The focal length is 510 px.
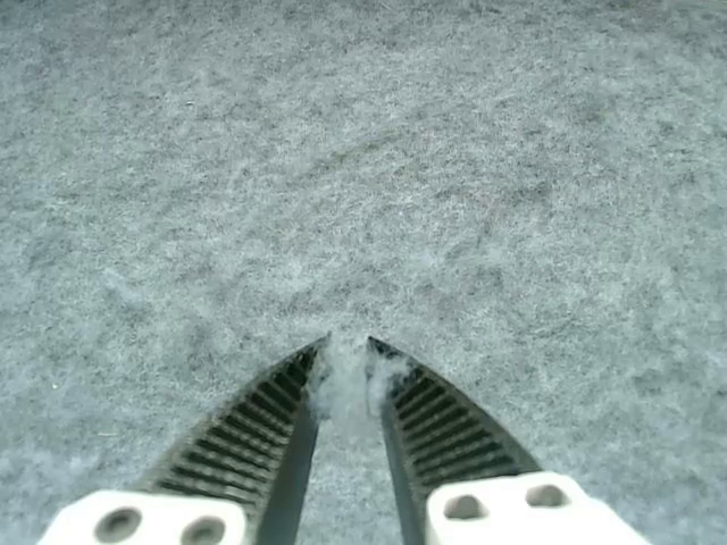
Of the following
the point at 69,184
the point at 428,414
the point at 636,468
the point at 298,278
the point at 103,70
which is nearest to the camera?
the point at 428,414

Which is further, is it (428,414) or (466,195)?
(466,195)

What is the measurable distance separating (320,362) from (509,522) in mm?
58

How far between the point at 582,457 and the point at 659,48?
0.176 m

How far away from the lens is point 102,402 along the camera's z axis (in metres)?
0.166

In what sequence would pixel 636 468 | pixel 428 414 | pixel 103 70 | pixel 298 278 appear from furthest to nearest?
pixel 103 70
pixel 298 278
pixel 636 468
pixel 428 414

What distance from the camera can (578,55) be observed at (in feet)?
0.722

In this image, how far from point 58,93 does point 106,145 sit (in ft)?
0.138

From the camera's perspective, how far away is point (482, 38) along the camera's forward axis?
22.7 centimetres

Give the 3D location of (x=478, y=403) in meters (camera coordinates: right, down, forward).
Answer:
(0.036, 0.042, 0.160)

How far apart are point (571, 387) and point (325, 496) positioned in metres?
0.082

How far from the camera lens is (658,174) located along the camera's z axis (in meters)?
0.192

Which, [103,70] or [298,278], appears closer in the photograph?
[298,278]

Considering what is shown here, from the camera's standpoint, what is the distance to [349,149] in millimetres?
205

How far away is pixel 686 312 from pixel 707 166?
63 mm

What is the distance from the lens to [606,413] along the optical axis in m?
0.157

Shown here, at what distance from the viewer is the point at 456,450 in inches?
3.70

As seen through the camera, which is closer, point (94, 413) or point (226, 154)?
point (94, 413)

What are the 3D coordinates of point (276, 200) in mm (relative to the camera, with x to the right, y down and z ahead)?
(-33, -26, 196)

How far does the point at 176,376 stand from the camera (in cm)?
16.8

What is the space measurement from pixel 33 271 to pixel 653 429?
0.709 ft

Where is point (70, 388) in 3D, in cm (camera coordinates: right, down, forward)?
(-9.6, 3.9, 16.9)

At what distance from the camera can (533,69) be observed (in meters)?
0.218
